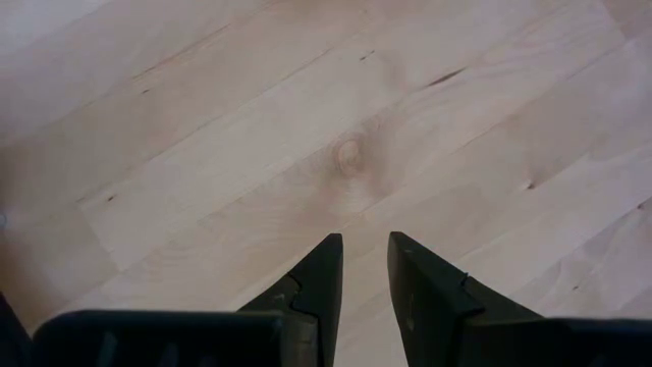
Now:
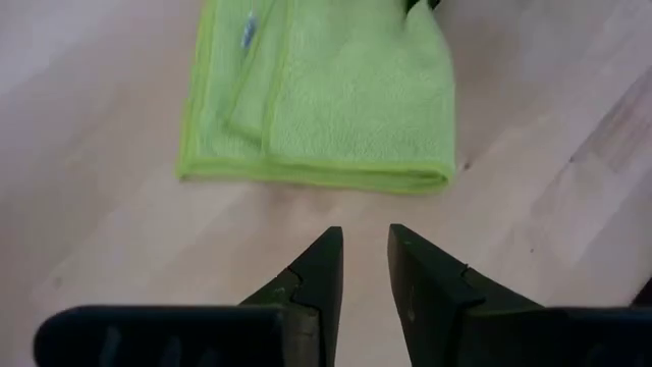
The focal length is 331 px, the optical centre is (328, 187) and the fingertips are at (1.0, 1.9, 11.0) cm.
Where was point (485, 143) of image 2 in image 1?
[555, 167]
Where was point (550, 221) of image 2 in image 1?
[603, 263]
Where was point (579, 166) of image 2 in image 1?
[646, 216]
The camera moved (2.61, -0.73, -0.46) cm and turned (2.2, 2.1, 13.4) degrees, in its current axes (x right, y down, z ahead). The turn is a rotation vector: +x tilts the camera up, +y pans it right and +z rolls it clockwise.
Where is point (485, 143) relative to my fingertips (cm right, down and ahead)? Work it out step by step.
Match in image 1: (555, 167)
Lens distortion: small
Without the rotation = (555, 167) rotated by (-2.2, -2.1, -13.4) degrees = (528, 131)
Parallax in x = 528 - 485 = 43 px
Pixels from centre = 528 - 328 = 200 px
Depth = (focal length * move right - pixels from centre * move ahead) / parallax = (331 * 2.61 - 200 * (-0.46)) / 43 = (863.91 - (-92)) / 43 = 955.91 / 43 = 22.2 cm
Right of the camera = (x - centre x) * depth / focal length = (485 - 328) * 22.2 / 331 = 10.5 cm
Down from the camera = (y - centre y) * depth / focal length = (143 - 187) * 22.2 / 331 = -3.0 cm
Offset = (right, down, depth) - fingertips = (10.5, -3.0, 22.2) - (1.0, 1.9, 11.0) = (9.5, -4.9, 11.2) cm
Between the fingers? no
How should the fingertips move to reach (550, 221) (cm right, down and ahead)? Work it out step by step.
Match in image 1: (603, 263)
Lens distortion: small
Without the rotation = (603, 263) rotated by (-2.2, -2.1, -13.4) degrees = (596, 211)
Parallax in x = 596 - 550 = 46 px
Pixels from centre = 596 - 328 = 268 px
Depth = (focal length * move right - pixels from centre * move ahead) / parallax = (331 * 2.61 - 268 * (-0.46)) / 46 = (863.91 - (-123.28)) / 46 = 987.19 / 46 = 21.5 cm
Right of the camera: about 14.6 cm
Down from the camera: about 2.3 cm
Offset = (right, down, depth) - fingertips = (14.6, 2.3, 21.5) - (1.0, 1.9, 11.0) = (13.6, 0.4, 10.5) cm
Between the fingers? no
